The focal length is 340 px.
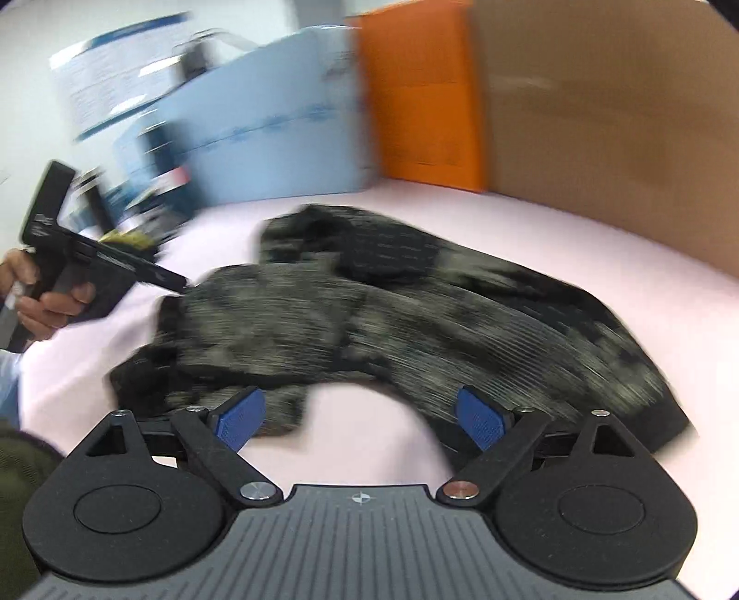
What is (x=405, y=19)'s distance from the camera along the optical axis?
332mm

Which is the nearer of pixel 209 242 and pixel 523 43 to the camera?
pixel 523 43

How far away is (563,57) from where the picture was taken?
9.23 inches

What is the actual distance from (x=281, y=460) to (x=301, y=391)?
4.7 centimetres

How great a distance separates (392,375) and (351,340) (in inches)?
1.66

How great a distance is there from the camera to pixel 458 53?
322mm

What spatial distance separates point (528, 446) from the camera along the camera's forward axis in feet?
0.22

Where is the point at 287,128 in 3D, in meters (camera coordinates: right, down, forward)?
(-0.120, -0.289, 0.491)

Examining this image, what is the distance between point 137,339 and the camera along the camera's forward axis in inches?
12.23

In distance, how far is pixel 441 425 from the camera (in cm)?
16.8

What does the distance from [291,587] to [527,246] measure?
32.4 cm

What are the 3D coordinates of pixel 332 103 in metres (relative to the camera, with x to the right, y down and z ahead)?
(-0.043, -0.300, 0.439)

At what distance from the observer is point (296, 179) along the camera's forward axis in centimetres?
54.4

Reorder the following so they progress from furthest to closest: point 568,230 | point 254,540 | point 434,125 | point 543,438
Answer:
point 434,125 > point 568,230 > point 543,438 > point 254,540

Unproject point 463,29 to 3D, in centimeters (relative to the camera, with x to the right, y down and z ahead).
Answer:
(12.2, -33.4, 29.6)

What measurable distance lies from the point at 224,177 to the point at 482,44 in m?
0.52

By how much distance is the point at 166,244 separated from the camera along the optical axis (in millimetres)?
549

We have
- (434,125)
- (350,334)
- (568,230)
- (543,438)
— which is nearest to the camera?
(543,438)

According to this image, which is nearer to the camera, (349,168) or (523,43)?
(523,43)

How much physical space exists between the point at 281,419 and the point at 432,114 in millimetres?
426

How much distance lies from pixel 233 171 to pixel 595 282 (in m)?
0.61

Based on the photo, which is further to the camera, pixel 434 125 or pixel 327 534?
pixel 434 125

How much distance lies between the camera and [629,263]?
0.24 m
